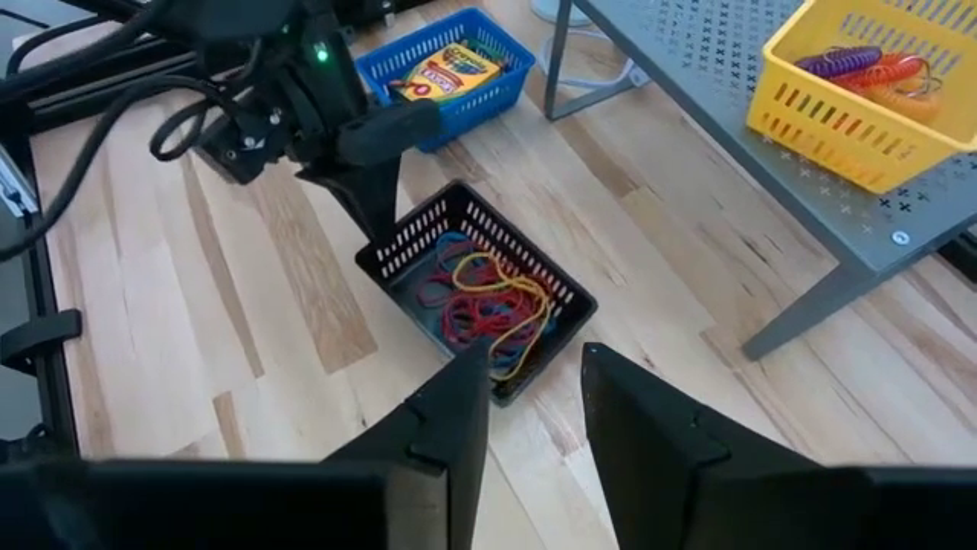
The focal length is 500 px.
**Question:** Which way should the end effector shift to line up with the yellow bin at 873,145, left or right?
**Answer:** Easy: right.

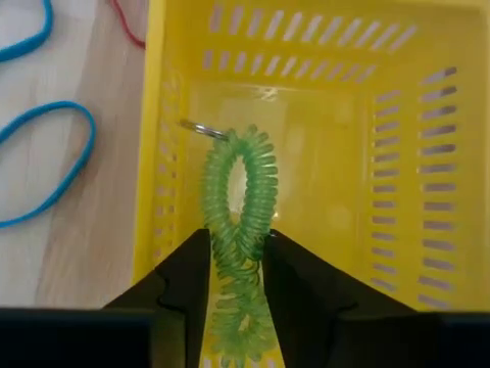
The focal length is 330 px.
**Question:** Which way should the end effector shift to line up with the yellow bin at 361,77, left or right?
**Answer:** Easy: right.

